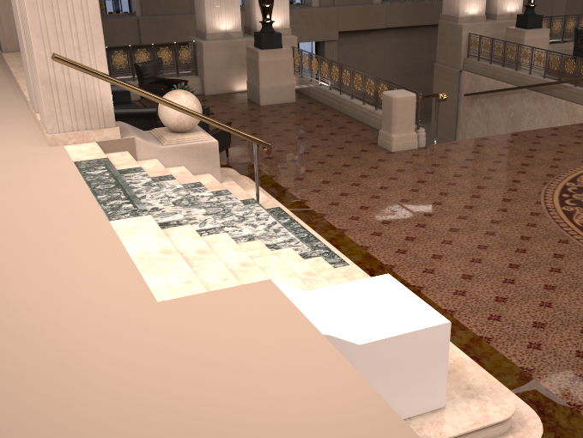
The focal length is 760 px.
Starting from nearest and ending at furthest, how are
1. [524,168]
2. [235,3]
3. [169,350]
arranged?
[169,350]
[524,168]
[235,3]

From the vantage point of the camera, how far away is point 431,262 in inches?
299

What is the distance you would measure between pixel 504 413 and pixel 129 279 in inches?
106

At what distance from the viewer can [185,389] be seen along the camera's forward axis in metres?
3.88

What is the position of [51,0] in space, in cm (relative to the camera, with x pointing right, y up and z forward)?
(-234, 212, 787)

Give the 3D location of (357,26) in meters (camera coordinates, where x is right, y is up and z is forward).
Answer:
(2.00, 5.71, 23.27)

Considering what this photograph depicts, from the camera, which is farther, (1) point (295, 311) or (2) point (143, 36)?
(2) point (143, 36)

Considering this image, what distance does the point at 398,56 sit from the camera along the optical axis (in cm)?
2487

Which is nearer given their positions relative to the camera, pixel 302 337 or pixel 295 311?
pixel 302 337

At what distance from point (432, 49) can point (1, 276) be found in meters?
21.9

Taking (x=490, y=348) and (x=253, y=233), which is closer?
(x=490, y=348)

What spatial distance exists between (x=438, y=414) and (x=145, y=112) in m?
7.59

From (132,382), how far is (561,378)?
331cm

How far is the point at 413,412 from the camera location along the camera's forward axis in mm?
4914

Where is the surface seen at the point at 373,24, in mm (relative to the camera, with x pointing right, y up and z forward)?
(2482, 5816, 23443)

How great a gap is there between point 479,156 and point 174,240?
616cm

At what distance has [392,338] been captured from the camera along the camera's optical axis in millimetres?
4629

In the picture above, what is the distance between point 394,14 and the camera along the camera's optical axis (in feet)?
77.8

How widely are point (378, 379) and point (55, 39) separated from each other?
520cm

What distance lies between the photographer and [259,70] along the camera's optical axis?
14.1 meters

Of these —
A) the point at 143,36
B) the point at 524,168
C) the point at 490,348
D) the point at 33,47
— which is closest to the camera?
the point at 490,348

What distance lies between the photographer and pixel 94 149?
813 cm

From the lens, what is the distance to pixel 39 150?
8.14 meters
